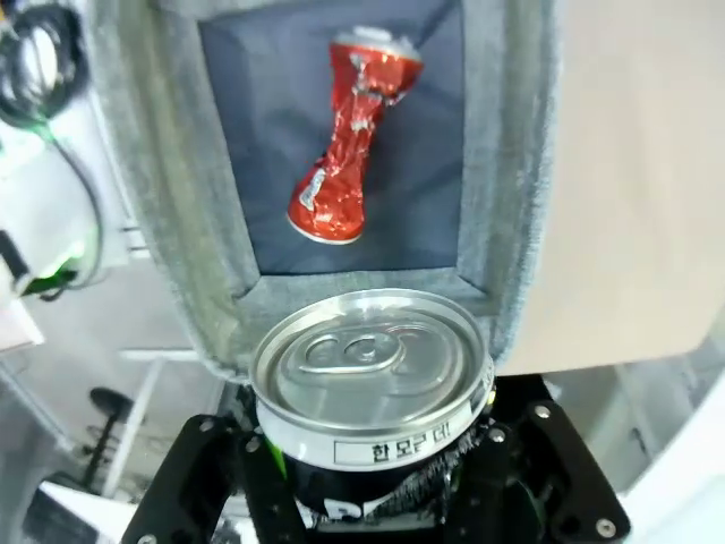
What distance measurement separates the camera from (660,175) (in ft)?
0.876

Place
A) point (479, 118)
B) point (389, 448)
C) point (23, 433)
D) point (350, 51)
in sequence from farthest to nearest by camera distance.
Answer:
point (23, 433) > point (479, 118) > point (350, 51) > point (389, 448)

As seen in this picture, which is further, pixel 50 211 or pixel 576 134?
pixel 50 211

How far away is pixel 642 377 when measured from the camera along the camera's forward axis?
3.237ft

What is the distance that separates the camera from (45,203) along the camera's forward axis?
34.9cm

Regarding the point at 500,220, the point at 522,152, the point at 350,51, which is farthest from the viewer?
the point at 500,220

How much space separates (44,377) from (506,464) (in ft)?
8.786

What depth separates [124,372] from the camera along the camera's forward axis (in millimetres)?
1727

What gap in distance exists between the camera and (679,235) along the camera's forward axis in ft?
0.984

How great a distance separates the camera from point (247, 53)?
222 millimetres

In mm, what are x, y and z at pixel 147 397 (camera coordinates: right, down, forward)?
(-1021, 555, 1709)

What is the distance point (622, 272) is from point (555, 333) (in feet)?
0.300

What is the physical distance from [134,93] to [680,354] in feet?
1.959

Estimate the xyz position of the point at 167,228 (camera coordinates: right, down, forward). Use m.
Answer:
(-0.117, -0.031, 0.225)

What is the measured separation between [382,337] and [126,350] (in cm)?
188.4

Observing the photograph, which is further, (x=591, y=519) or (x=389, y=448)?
(x=389, y=448)

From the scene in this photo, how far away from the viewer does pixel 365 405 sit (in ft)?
0.330

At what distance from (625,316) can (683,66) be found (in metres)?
0.252

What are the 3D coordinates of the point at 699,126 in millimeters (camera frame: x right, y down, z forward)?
(274, -125, 236)

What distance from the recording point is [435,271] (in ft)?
1.054

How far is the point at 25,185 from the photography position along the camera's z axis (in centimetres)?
33.3

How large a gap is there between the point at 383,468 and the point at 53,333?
2.174m

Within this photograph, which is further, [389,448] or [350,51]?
[350,51]
